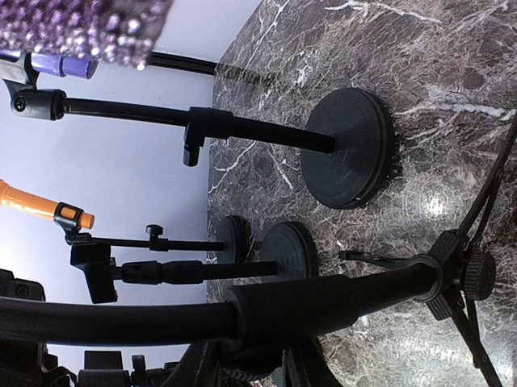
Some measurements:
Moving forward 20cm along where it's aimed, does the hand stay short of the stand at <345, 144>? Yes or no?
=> No
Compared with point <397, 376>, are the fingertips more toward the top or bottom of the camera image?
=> Top
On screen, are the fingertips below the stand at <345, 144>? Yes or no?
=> Yes
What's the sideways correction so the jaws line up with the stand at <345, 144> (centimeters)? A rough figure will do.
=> 8cm to the right
